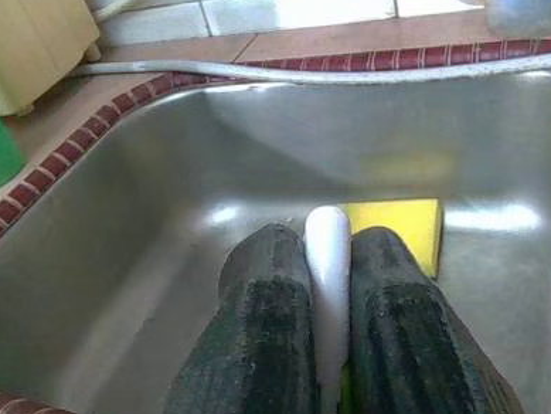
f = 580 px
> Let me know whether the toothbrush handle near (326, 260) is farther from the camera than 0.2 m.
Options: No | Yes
No
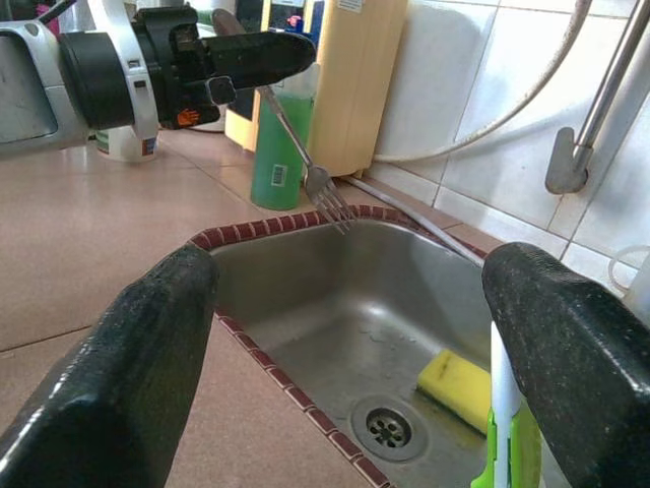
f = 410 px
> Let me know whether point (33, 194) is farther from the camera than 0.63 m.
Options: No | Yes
No
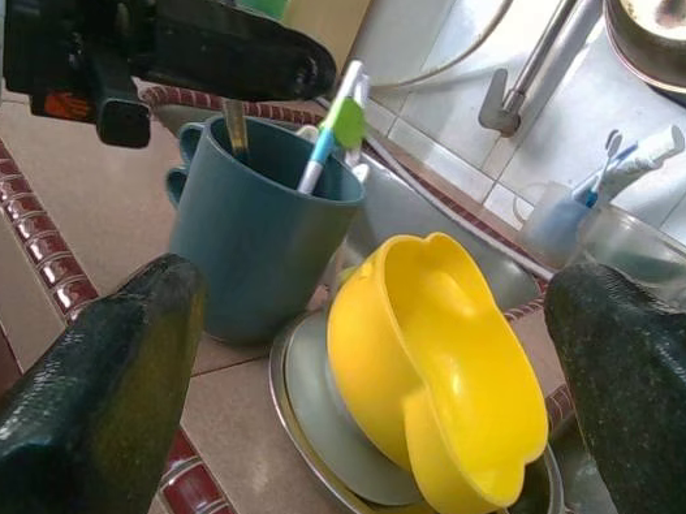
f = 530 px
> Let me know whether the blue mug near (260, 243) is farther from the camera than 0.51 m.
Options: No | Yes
No
